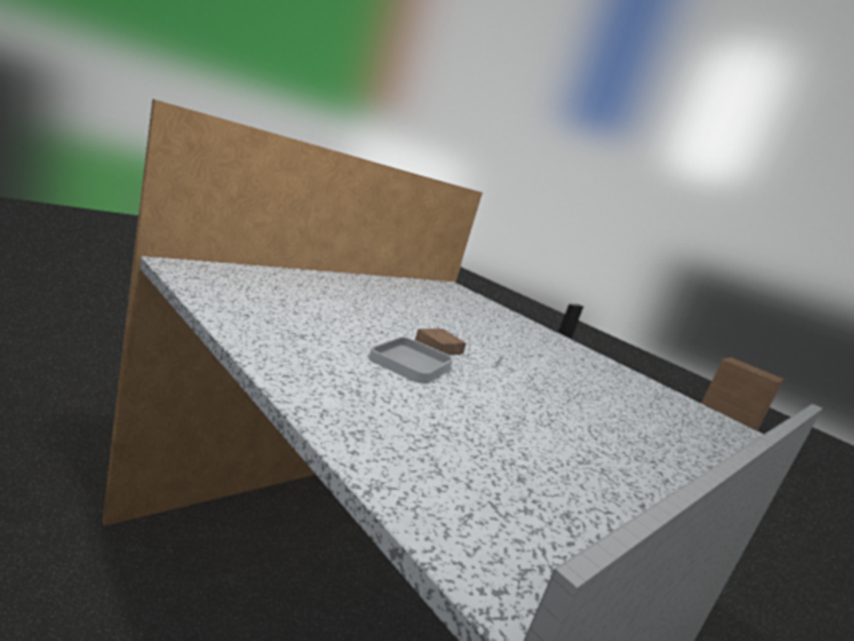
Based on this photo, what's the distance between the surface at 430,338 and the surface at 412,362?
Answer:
0.117 m
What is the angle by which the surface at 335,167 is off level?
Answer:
90°
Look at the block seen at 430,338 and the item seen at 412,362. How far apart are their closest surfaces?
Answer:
0.027 m
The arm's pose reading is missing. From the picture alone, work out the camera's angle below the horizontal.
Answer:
16°
